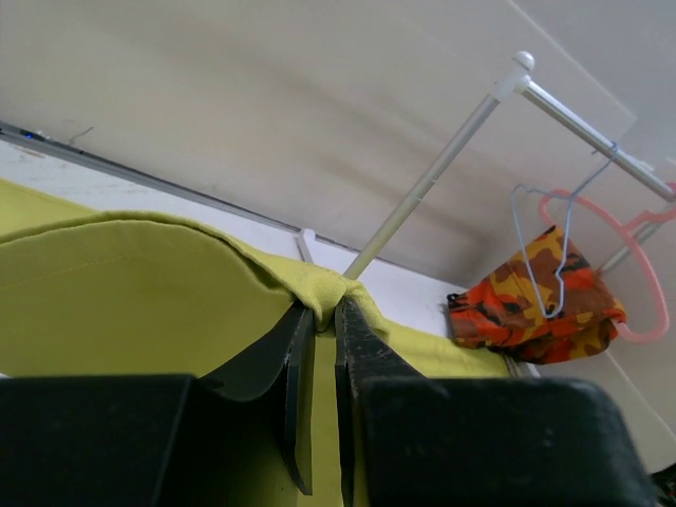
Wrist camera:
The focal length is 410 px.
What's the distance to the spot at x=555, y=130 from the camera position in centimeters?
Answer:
Approximately 87.9 cm.
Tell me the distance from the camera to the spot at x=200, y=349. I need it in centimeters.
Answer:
Approximately 16.3 cm.
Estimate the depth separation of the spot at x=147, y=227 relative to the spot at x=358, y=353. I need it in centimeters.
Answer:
Approximately 3.2 cm.
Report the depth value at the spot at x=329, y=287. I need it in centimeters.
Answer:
Approximately 13.3 cm.
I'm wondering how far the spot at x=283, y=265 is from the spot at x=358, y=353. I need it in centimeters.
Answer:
Approximately 4.9 cm.
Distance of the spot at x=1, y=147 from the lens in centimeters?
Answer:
Approximately 61.6 cm.
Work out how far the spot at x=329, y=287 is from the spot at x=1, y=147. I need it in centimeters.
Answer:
Approximately 72.3 cm.
